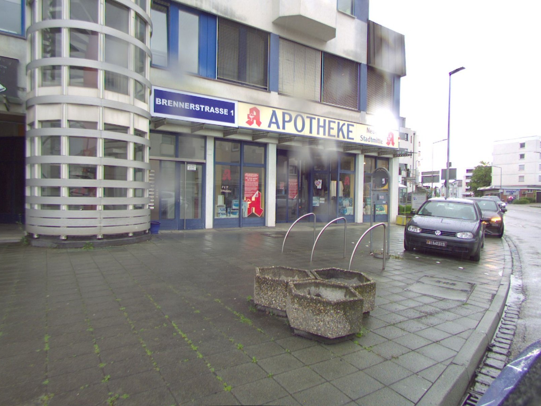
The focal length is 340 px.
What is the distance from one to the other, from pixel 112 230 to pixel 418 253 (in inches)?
293

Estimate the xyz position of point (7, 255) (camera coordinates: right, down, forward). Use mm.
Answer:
(-4965, 958, 6045)

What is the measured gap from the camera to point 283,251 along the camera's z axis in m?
7.74

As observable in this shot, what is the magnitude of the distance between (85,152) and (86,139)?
1.03ft

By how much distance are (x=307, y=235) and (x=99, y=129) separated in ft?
21.1

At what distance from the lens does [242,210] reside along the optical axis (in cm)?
1200

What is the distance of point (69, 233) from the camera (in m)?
7.01

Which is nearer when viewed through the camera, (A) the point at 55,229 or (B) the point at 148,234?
(A) the point at 55,229

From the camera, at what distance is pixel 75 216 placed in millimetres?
7047

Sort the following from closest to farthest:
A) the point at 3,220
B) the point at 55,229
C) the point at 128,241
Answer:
the point at 55,229 → the point at 128,241 → the point at 3,220

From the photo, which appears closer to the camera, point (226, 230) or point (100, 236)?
point (100, 236)

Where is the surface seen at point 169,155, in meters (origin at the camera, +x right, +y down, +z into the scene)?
(-3.65, -1.65, 11.96)

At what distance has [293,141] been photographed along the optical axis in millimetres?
13087

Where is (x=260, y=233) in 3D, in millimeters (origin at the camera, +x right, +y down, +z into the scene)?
(-317, 917, 10622)

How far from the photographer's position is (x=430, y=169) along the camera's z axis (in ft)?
151

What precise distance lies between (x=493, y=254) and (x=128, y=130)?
9.81 m

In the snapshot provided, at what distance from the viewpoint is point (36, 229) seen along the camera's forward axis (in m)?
7.10

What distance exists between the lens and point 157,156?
11.7 m

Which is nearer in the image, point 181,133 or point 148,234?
point 148,234

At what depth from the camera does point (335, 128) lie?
14.1 meters

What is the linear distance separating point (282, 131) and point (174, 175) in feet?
14.2

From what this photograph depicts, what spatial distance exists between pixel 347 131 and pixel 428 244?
7.29 m

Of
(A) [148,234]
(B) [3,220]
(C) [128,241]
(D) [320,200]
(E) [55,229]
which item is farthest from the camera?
(D) [320,200]
